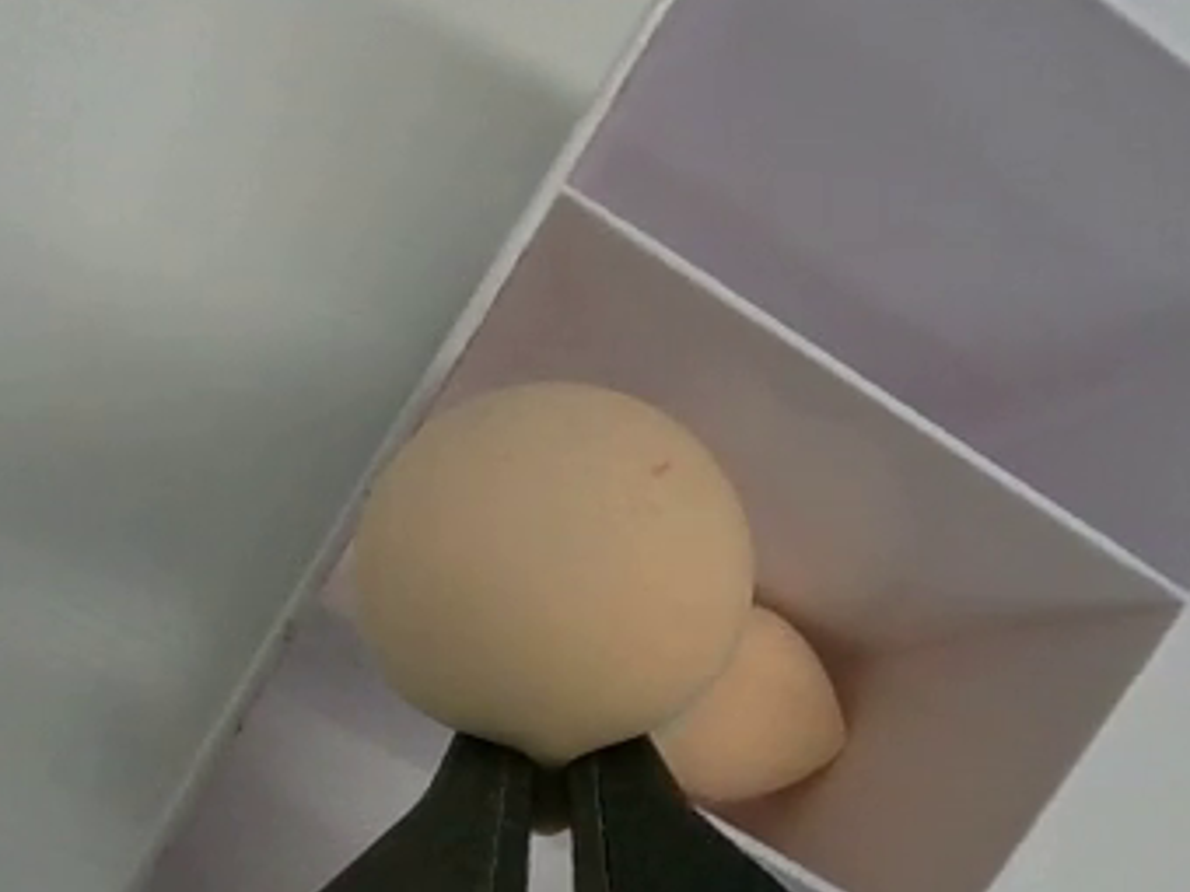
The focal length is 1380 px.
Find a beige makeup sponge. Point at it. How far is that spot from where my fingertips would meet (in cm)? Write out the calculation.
Where the fingertips would meet: pixel (552, 725), depth ≈ 14.9 cm
Beige makeup sponge: pixel (547, 557), depth ≈ 12.0 cm
Forward = object depth − fingertip depth = 12.0 − 14.9 = -2.9 cm
Right of the fingertips ≈ 0.0 cm
Down from the fingertips ≈ -1.9 cm
Straight-line distance = √(forward² + right² + down²) = √((-2.9)² + 0.0² + (-1.9)²) = 3.5 cm
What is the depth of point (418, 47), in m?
0.267
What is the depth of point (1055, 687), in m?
0.189
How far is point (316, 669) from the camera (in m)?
0.254
